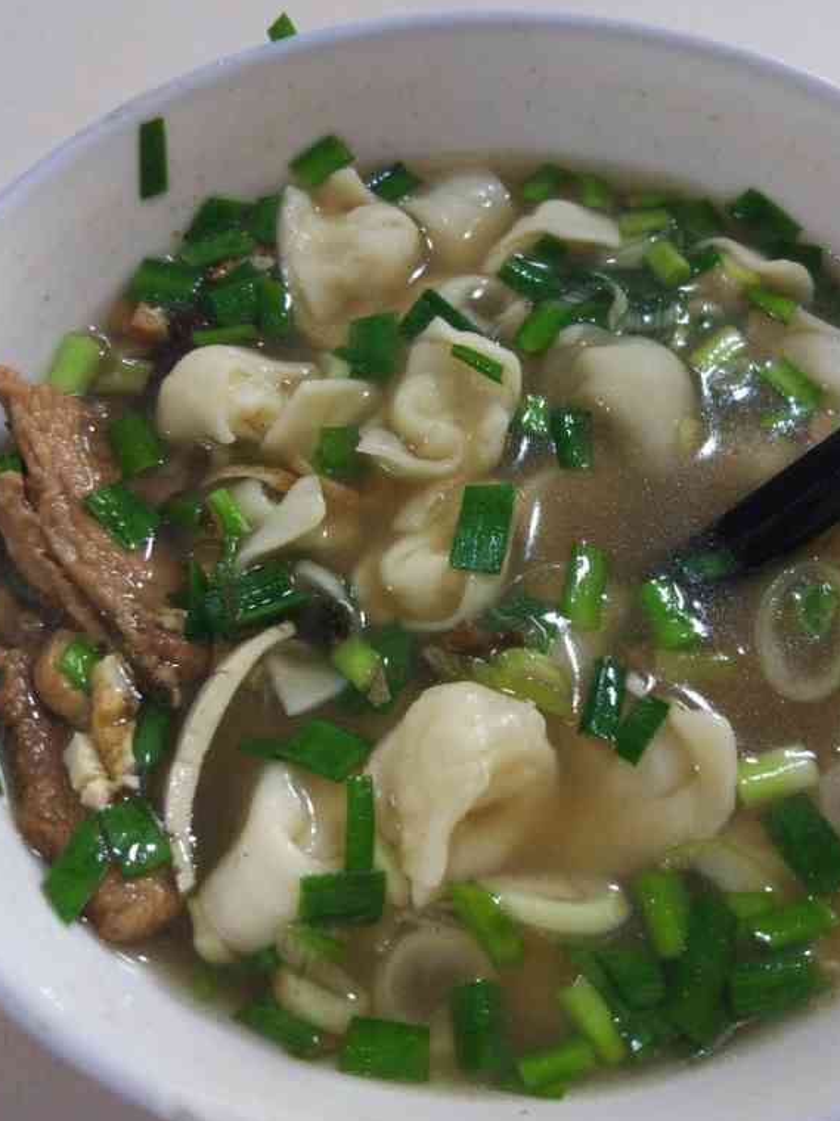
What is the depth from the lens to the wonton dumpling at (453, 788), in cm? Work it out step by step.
Edges: (433, 686), (433, 899)
Actual size across the line of sight ~ 3.3 cm
Apparent size = 899 - 686 = 213 px
Focal length ~ 1110 px
Distance = focal length * actual size / apparent size = 1110 * 3.3 / 213 = 17.2 cm
